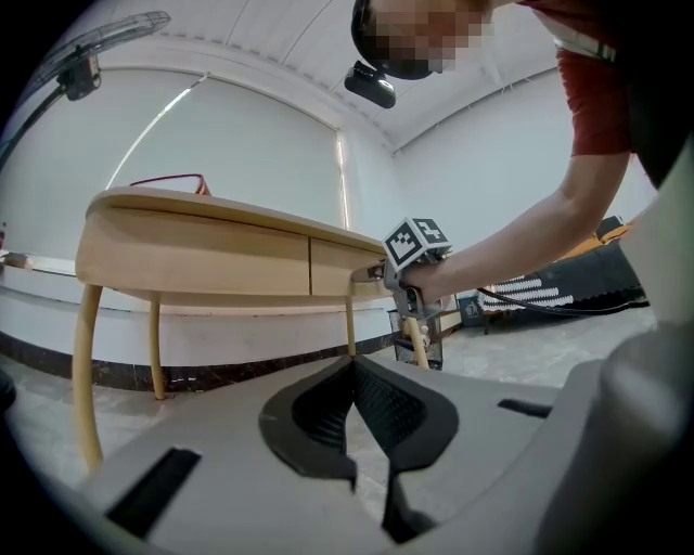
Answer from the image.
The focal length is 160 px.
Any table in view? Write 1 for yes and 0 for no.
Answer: 1
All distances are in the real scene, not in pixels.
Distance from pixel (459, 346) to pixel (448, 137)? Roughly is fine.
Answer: 9 feet
